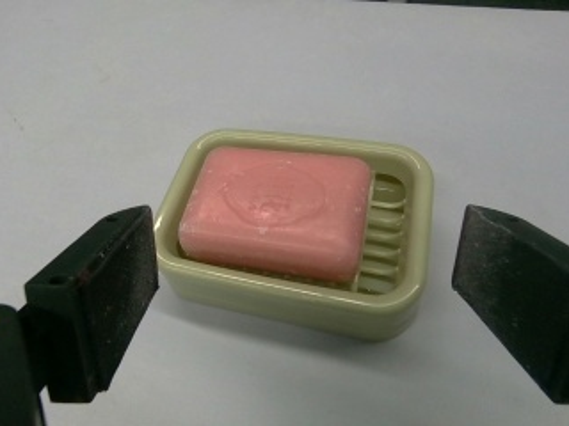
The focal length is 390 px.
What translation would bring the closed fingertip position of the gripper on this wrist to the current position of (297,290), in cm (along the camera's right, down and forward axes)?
(0.0, 2.4, 4.0)

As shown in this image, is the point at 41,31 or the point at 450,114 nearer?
the point at 450,114

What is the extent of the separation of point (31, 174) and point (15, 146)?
36mm

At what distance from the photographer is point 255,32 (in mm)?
298

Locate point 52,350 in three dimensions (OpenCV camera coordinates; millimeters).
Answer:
(-40, 24, 64)

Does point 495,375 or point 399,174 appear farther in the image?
point 399,174

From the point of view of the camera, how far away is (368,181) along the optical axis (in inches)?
6.50

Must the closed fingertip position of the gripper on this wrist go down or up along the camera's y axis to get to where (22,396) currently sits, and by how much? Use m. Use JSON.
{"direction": "down", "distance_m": 0.017}

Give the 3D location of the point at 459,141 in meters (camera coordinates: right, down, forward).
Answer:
(0.098, -0.041, 0.220)

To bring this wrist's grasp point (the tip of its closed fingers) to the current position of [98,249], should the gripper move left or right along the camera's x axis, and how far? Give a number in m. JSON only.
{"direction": "left", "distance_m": 0.041}

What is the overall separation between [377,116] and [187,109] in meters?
0.127

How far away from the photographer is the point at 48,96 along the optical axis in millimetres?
292

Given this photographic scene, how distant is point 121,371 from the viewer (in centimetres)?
17.6

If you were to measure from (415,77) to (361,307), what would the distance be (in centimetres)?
17.0

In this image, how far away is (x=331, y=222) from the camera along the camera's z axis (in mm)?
153

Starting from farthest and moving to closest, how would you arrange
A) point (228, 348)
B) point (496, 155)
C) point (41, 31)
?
point (41, 31)
point (496, 155)
point (228, 348)

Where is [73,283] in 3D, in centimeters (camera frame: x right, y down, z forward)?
(-3.5, 1.2, 6.3)

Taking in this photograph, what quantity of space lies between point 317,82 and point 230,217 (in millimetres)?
142

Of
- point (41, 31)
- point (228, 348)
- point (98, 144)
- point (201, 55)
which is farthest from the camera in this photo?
point (41, 31)

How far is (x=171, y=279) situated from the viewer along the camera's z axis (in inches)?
6.84

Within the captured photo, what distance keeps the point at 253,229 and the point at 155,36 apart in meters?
0.239

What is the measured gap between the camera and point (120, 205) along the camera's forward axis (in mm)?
227

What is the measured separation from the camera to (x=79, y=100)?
0.285m

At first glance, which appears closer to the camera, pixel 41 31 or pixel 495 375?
pixel 495 375

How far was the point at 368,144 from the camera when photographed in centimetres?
18.7

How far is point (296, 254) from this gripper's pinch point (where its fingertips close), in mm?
41

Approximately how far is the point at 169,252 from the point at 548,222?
0.179 metres
